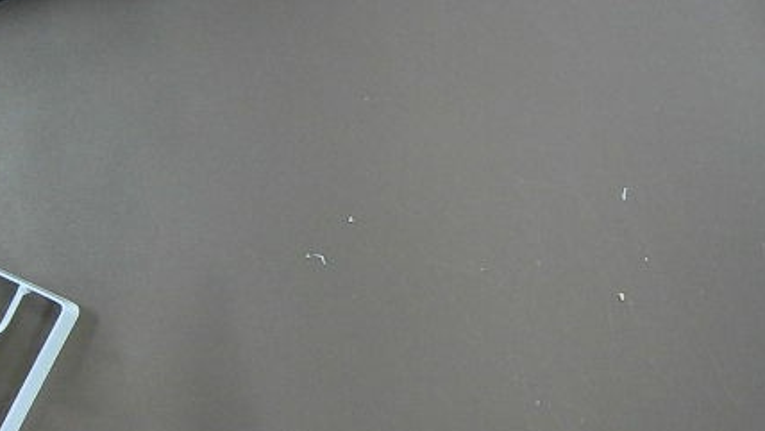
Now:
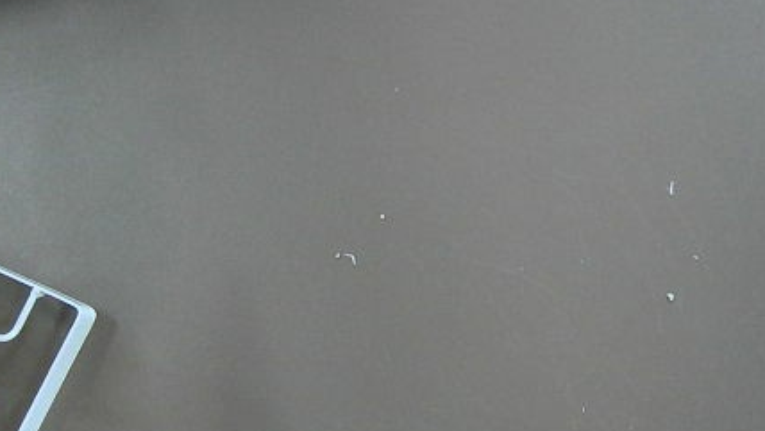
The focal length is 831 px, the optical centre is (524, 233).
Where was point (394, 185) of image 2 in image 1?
[362, 189]
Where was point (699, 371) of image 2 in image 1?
[648, 367]
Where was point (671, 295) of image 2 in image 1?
[622, 295]
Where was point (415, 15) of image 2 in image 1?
[385, 28]
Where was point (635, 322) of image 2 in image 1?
[588, 321]
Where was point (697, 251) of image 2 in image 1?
[648, 254]
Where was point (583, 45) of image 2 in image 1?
[543, 58]
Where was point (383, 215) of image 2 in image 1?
[351, 218]
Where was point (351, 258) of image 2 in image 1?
[320, 258]
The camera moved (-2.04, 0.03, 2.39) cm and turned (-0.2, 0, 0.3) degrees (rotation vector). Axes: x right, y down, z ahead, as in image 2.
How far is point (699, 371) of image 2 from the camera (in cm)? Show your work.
In image 1: (648, 367)
Lens distortion: small
Corrected for the turn = (648, 367) rotated by (0.2, 0, -0.3) degrees = (649, 363)
Shift in x = 649 - 699 = -50 px
Pixels from centre = 649 - 524 = 125 px
Depth = (focal length · move right - pixels from centre · move ahead) / shift = (831 · (-2.04) - 125 · 2.39) / (-50) = (-1695.24 - 298.75) / (-50) = -1993.99 / (-50) = 39.9 cm
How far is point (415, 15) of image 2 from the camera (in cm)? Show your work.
In image 1: (385, 28)
Lens distortion: small
Corrected for the turn = (385, 28) rotated by (0.2, 0, -0.3) degrees = (384, 26)
Shift in x = 384 - 415 = -31 px
Pixels from centre = 384 - 524 = -140 px
Depth = (focal length · move right - pixels from centre · move ahead) / shift = (831 · (-2.04) - (-140) · 2.39) / (-31) = (-1695.24 - (-334.6)) / (-31) = -1360.64 / (-31) = 43.9 cm
